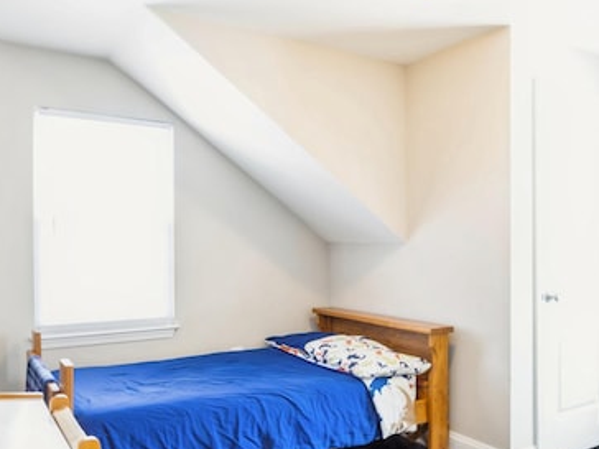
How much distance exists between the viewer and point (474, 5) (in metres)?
2.71

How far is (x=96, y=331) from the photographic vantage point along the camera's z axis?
3097 millimetres

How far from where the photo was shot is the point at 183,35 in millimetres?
2670

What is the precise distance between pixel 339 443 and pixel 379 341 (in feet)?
2.98

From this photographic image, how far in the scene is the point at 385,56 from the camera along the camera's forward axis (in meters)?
3.37

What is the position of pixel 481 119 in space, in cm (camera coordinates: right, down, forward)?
(98, -56, 307)

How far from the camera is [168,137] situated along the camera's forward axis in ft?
11.4

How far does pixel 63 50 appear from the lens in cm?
307

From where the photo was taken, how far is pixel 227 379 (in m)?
2.83

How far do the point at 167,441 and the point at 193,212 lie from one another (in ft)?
5.37

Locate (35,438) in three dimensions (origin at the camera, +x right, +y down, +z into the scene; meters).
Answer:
(-0.73, 0.59, 1.39)

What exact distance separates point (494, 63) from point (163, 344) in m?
2.52

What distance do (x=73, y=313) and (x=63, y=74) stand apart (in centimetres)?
141

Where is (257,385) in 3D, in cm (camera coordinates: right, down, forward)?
(-22, 83, 272)

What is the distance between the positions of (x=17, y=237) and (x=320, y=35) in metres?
2.02

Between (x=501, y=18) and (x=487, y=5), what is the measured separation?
0.19 m

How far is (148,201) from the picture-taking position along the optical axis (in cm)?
341

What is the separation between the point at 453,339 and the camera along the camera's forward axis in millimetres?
3133
